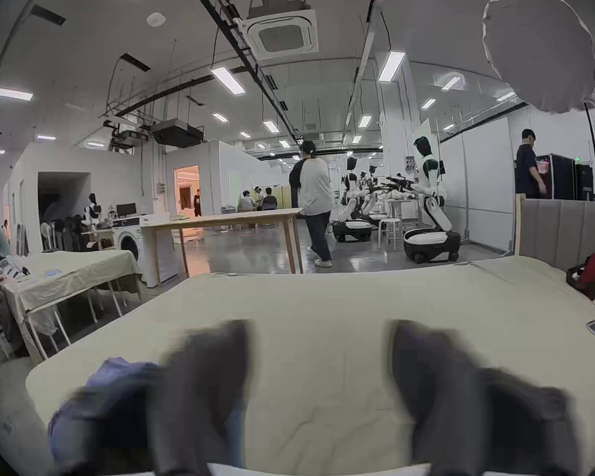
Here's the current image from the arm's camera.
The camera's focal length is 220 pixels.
Farther one, pixel (x=479, y=66) or pixel (x=490, y=363)? Answer: Pixel (x=479, y=66) is further away.
Farther one, pixel (x=446, y=260) or pixel (x=317, y=415)? Answer: Pixel (x=446, y=260) is further away.
Farther one, pixel (x=311, y=401) or pixel (x=287, y=80)? Answer: Pixel (x=287, y=80) is further away.
How far is pixel (x=389, y=280) from where the picture was taken? (in mm) Answer: Maybe 934 millimeters.
